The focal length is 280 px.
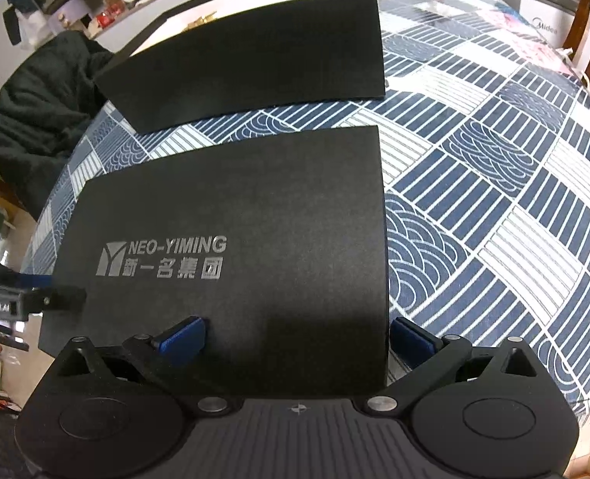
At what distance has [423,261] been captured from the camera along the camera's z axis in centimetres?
18.3

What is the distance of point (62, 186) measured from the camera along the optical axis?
37.7cm

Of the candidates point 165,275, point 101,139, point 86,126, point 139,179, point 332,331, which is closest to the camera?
point 332,331

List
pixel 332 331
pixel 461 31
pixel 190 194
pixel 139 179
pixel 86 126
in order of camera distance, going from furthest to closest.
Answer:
pixel 86 126 → pixel 461 31 → pixel 139 179 → pixel 190 194 → pixel 332 331

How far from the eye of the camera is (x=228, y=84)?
0.873 feet

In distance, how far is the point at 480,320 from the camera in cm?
15.5

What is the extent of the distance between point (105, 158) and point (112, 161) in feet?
0.096

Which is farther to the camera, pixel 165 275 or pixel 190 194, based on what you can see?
pixel 190 194

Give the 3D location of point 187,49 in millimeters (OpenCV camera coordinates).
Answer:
(-104, -186, 222)

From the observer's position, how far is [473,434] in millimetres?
37

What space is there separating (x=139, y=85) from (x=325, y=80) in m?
0.209

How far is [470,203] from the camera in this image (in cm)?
19.2

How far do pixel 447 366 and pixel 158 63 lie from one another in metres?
0.333

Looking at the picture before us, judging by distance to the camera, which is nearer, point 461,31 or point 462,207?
point 462,207

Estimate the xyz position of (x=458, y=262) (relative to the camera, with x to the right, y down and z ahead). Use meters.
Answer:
(0.113, 0.015, 0.176)

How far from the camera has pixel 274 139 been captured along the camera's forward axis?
0.186 metres

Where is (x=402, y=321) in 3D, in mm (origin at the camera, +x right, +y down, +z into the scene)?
(48, 36, 120)

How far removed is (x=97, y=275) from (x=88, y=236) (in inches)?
1.94

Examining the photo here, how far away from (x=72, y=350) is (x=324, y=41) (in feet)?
0.888

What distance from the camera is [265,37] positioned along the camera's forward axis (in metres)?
0.211

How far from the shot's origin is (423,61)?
0.282m

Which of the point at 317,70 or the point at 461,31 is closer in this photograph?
the point at 317,70

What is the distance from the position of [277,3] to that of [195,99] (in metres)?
0.150
